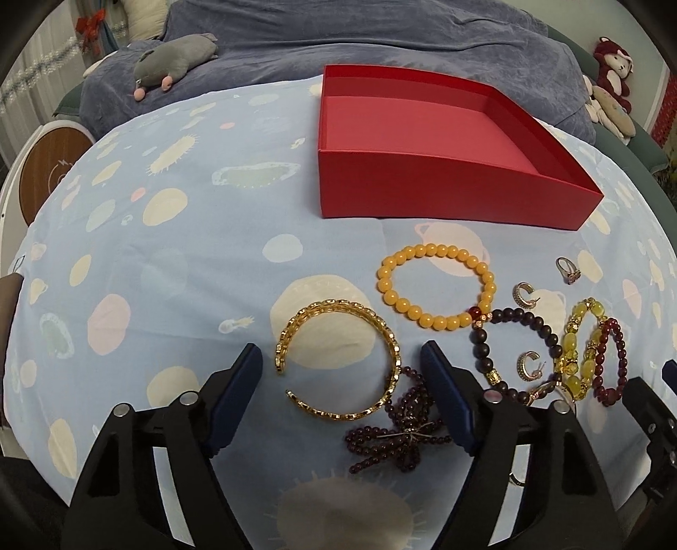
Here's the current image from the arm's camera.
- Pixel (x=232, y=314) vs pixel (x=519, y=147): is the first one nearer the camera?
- yes
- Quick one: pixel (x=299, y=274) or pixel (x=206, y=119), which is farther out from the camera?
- pixel (x=206, y=119)
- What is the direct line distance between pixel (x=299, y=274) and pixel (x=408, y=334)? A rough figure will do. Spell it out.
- sixty-six millimetres
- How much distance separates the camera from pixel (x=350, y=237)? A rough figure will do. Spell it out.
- one hundred fifty-seven millimetres
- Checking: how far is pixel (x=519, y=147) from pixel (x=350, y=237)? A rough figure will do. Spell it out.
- two hundred sixty-six millimetres
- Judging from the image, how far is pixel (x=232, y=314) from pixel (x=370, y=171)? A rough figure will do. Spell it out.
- one hundred seven millimetres
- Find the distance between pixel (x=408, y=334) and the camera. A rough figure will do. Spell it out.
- one hundred twenty-six millimetres
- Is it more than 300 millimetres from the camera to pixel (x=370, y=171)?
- no
